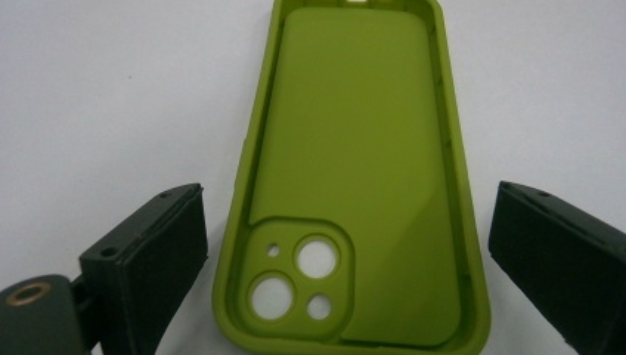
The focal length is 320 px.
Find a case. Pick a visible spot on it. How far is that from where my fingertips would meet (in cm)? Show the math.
Where the fingertips would meet: pixel (340, 198), depth ≈ 11.4 cm
Case: pixel (355, 170), depth ≈ 11.7 cm
Forward = object depth − fingertip depth = 11.7 − 11.4 = 0.3 cm
Right of the fingertips ≈ 0.6 cm
Down from the fingertips ≈ -1.0 cm
Distance = √(forward² + right² + down²) = √(0.3² + 0.6² + (-1.0)²) = 1.2 cm
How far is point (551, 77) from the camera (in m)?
0.140
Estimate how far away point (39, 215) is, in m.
0.111
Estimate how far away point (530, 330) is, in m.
0.096
